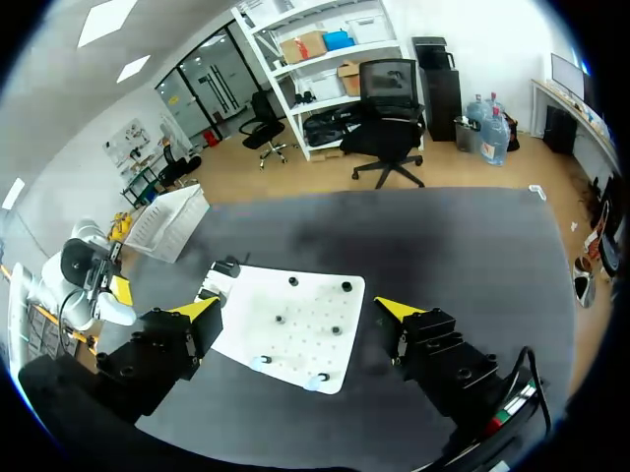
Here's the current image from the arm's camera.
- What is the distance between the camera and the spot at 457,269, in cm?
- 22.0 centimeters
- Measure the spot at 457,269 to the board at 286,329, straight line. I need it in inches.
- 9.6 inches
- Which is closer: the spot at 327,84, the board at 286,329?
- The board at 286,329
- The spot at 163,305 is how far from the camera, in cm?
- 38.6 centimeters
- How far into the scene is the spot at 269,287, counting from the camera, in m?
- 0.313 meters
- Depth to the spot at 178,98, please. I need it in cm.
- 340.8 centimeters
